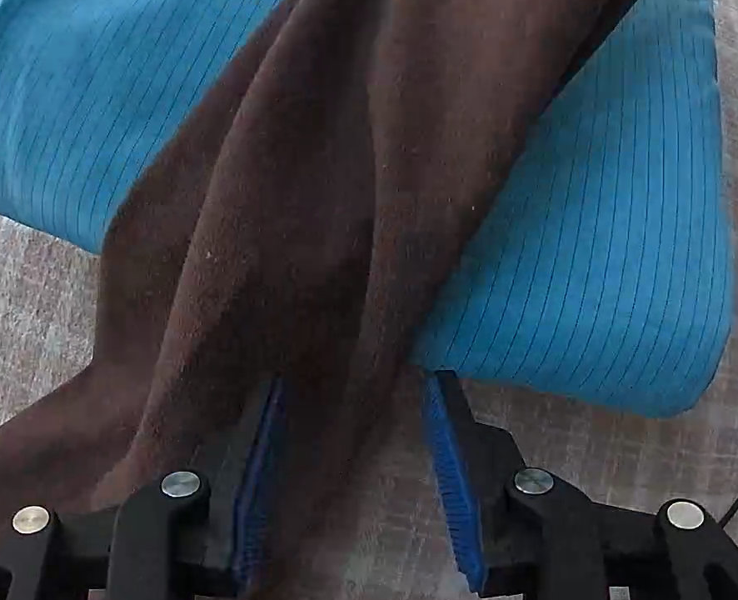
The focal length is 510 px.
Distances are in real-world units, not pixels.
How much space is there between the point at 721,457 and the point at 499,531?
0.164 m

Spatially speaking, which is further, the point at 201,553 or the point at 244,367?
the point at 244,367

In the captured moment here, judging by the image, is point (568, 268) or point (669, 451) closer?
point (568, 268)

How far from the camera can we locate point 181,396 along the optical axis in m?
0.127

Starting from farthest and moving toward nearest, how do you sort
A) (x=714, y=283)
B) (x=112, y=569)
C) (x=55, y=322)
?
(x=55, y=322), (x=714, y=283), (x=112, y=569)

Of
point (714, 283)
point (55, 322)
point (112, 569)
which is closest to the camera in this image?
point (112, 569)

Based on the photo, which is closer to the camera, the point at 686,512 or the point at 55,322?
the point at 686,512

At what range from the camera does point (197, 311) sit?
125mm

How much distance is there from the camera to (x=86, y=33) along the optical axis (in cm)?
14.3

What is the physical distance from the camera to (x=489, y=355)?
13.6 centimetres

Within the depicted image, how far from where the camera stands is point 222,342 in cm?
12.7

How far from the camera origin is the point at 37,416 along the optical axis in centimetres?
15.7

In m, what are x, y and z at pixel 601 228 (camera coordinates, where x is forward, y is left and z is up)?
(0.135, -0.067, 0.019)

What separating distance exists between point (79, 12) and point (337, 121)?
4.55 inches

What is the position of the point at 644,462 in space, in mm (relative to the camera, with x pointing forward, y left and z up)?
(172, -107, -66)

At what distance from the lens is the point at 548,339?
0.434 ft

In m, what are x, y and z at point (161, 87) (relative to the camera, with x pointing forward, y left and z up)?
(0.142, 0.066, 0.066)

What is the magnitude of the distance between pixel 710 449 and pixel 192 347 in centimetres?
20.1

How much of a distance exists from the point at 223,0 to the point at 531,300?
140 mm

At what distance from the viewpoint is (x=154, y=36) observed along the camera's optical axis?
14.5 centimetres

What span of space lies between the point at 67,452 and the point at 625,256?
0.194 meters

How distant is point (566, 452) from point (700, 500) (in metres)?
0.073

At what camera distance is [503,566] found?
6.9cm
